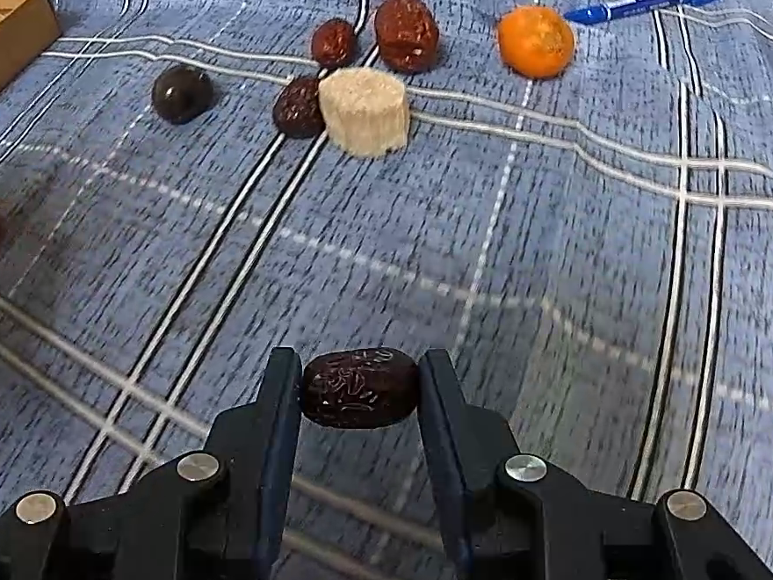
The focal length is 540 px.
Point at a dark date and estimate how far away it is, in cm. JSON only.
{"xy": [368, 387], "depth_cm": 11.2}
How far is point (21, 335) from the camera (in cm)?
16.3
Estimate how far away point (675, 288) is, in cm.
15.1
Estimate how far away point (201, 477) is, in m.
0.07
